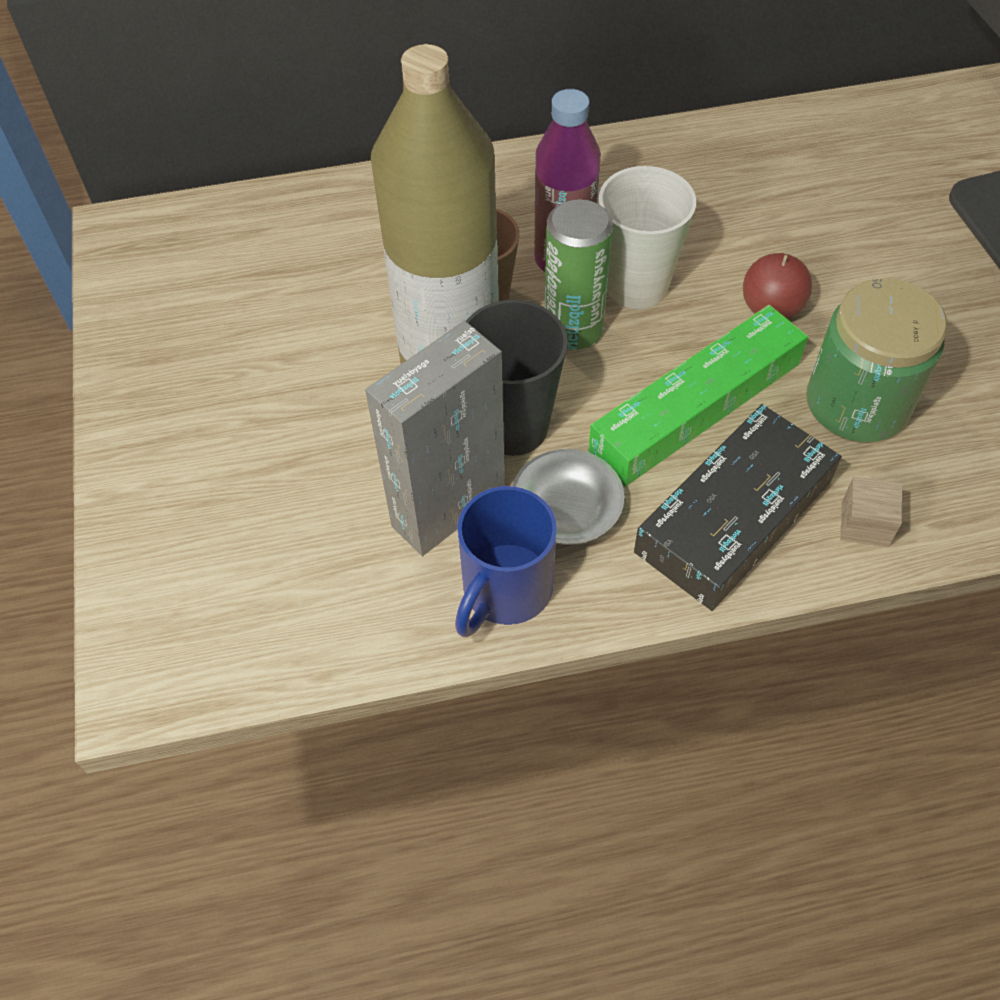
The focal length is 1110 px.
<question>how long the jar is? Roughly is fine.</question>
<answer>133 millimeters</answer>
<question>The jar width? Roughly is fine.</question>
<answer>87 millimeters</answer>
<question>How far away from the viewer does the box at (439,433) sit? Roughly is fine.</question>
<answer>770 millimeters</answer>
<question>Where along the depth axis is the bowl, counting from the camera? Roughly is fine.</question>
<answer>903 millimeters</answer>
